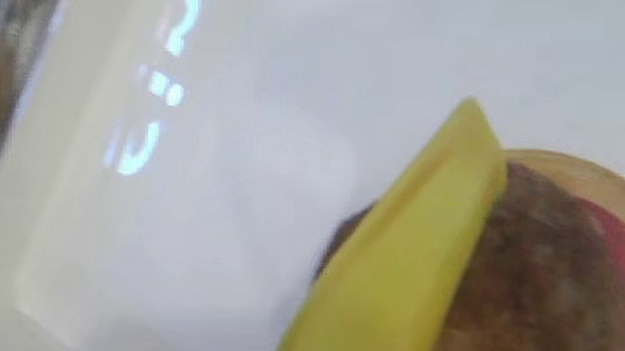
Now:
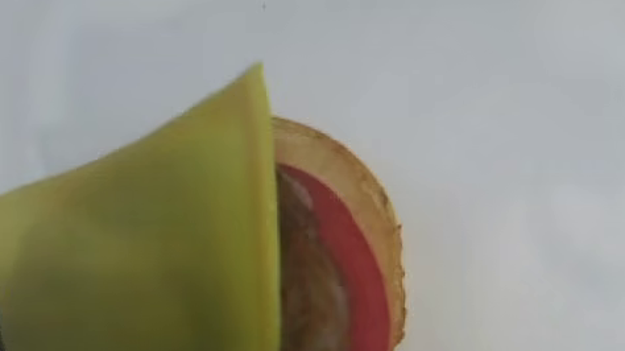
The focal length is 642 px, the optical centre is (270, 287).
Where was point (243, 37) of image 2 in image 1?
[524, 85]
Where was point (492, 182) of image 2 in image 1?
out of view
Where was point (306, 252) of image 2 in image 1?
[606, 279]
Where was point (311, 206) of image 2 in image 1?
[607, 238]
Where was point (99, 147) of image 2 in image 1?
[376, 179]
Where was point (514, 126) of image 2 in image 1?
out of view
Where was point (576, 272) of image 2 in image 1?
out of view
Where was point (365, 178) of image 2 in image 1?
out of view
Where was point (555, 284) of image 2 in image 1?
out of view
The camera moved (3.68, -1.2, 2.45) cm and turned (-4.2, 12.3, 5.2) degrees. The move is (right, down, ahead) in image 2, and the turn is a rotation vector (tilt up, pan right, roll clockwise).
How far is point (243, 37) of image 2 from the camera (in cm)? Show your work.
In image 1: (524, 85)
Lens distortion: small
Corrected for the turn = (524, 85) rotated by (4.2, -12.3, -5.2) degrees = (359, 29)
Shift in x = 359 - 243 = 116 px
Pixels from centre = 359 - 270 = 89 px
Depth = (focal length * move right - pixels from centre * move ahead) / shift = (642 * 3.68 - 89 * 2.45) / 116 = (2362.56 - 218.05) / 116 = 2144.51 / 116 = 18.5 cm
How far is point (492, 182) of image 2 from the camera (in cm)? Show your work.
In image 1: out of view, so can't triangulate
Estimated depth ~ 17.5 cm
